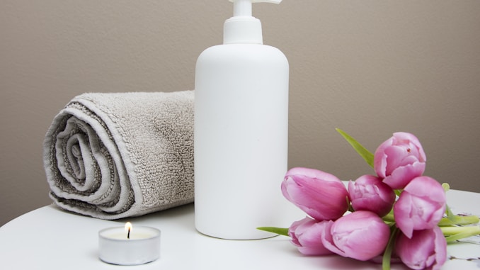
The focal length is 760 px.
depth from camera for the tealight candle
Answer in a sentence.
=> The camera is 493 millimetres from the tealight candle.
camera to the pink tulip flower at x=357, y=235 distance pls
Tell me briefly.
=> About 470 millimetres.
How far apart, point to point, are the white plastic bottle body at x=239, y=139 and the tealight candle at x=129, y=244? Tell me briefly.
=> Somewhere around 114 millimetres.
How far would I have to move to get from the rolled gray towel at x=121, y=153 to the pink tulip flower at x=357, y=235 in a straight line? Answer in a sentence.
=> That's roughly 205 millimetres.
